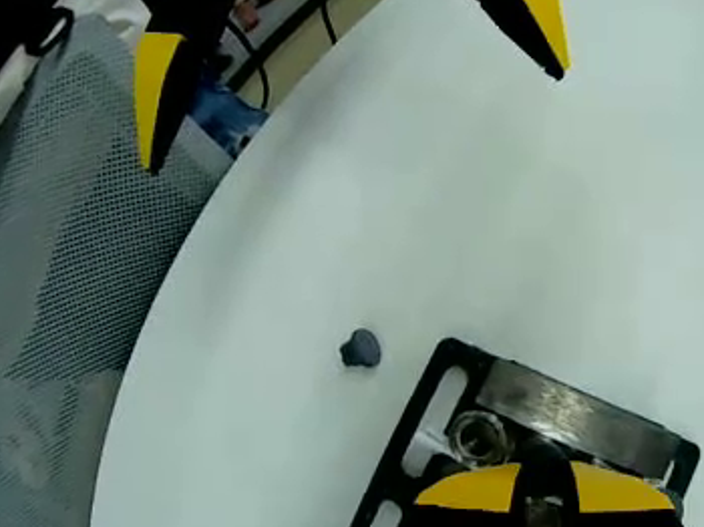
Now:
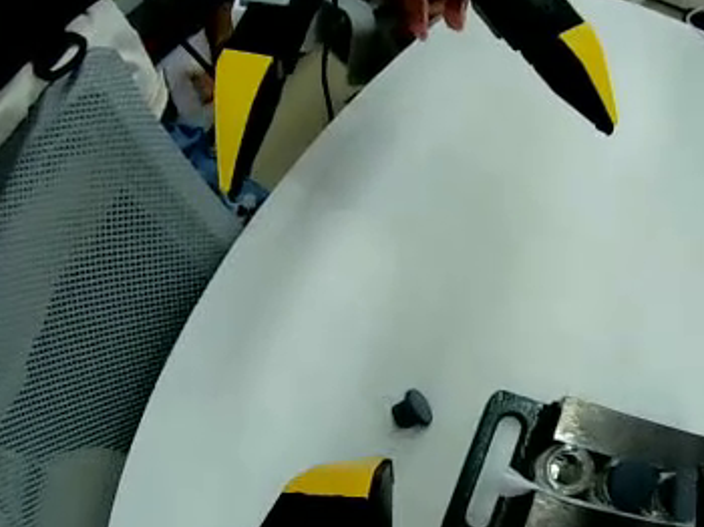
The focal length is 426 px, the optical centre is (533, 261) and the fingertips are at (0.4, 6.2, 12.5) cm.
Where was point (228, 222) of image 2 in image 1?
[220, 157]
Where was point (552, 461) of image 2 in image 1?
[464, 427]
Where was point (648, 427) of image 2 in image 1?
[593, 404]
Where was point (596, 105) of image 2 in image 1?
[542, 46]
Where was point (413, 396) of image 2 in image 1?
[360, 337]
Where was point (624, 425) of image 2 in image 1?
[565, 398]
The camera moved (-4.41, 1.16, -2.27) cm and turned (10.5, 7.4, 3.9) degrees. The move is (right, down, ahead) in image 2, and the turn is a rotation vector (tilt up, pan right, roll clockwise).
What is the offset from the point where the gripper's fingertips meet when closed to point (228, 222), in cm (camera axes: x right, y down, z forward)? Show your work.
Same point in image 1: (220, 157)
Lens distortion: too large to triangulate
Depth by eye ≈ 22.5 cm
Right of the camera ≈ -19.9 cm
Down from the camera ≈ -2.6 cm
Offset = (right, down, depth) - fingertips = (-19.9, -2.6, 22.5) - (0.4, 6.2, 12.5) = (-20.3, -8.8, 10.0) cm
Between the fingers? no
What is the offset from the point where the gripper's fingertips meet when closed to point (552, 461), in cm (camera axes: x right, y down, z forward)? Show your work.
Same point in image 1: (464, 427)
Lens distortion: large, but it mostly cancels out here
With the camera's turn undone = (464, 427) rotated by (-10.5, -7.4, -3.9) degrees = (412, 539)
Shift in x = 412 - 552 = -140 px
Pixels from centre = 412 - 533 = -121 px
Depth = (focal length × move right - pixels from centre × move ahead) / shift = (426 × (-4.41) - (-121) × (-2.27)) / (-140) = (-1878.66 - 274.67) / (-140) = -2153.33 / (-140) = 15.4 cm
Right of the camera ≈ 0.7 cm
Down from the camera ≈ 7.8 cm
Offset = (right, down, depth) - fingertips = (0.7, 7.8, 15.4) - (0.4, 6.2, 12.5) = (0.3, 1.6, 2.9) cm
Between the fingers? no
